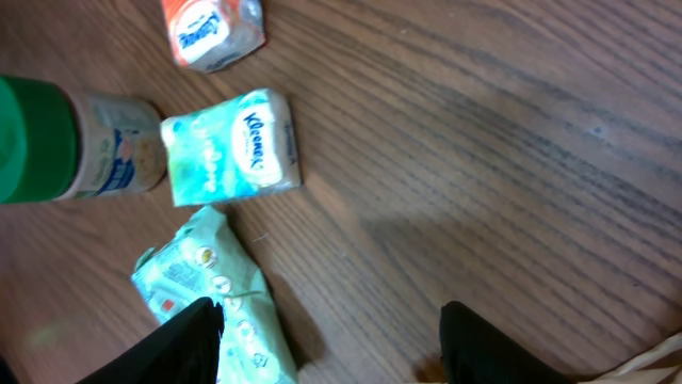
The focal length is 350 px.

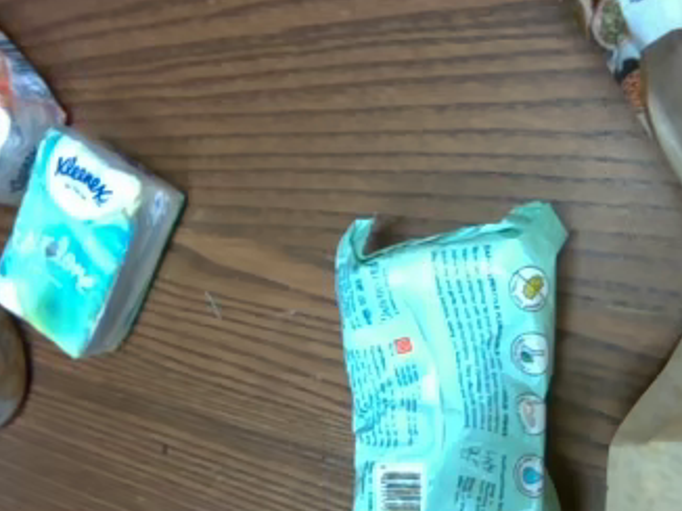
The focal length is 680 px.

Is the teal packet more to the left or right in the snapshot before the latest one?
left

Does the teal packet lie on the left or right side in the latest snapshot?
right

